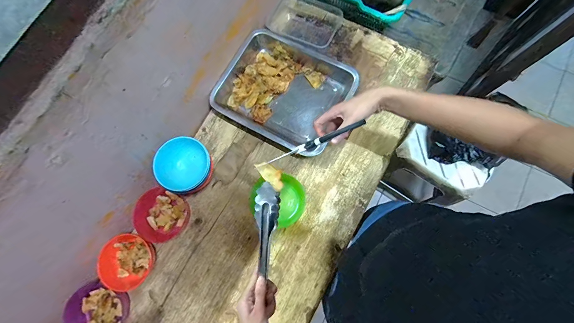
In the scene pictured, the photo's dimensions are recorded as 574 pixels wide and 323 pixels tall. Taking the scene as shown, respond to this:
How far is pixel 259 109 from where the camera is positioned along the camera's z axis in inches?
25.19

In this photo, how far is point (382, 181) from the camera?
1198mm

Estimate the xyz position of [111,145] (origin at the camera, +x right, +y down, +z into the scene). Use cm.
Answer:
(-29.3, -2.7, 43.6)

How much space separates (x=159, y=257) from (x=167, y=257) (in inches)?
0.70

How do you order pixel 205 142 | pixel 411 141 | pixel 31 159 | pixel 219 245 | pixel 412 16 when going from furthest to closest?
1. pixel 411 141
2. pixel 412 16
3. pixel 205 142
4. pixel 219 245
5. pixel 31 159

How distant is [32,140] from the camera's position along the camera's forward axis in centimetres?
32.3

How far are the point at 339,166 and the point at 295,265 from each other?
241 mm

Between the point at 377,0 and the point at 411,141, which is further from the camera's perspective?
the point at 411,141

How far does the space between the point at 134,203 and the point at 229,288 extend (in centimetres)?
27.1

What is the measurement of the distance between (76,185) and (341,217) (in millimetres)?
492

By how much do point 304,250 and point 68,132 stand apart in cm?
46.2

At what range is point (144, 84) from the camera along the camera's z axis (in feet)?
1.437

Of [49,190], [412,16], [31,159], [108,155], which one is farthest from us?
[412,16]

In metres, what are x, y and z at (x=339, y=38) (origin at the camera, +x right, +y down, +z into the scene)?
(0.136, -0.321, 0.682)

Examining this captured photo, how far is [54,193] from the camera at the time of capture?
1.262ft

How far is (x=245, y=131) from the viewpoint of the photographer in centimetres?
63.7

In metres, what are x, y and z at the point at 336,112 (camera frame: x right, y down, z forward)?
(0.085, -0.085, 0.446)

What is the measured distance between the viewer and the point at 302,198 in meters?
0.567

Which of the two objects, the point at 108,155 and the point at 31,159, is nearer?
the point at 31,159

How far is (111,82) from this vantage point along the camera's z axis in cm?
38.4

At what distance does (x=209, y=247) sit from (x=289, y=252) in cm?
17.9

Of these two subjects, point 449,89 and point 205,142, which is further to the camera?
point 449,89

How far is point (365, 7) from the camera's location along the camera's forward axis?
2.131 ft
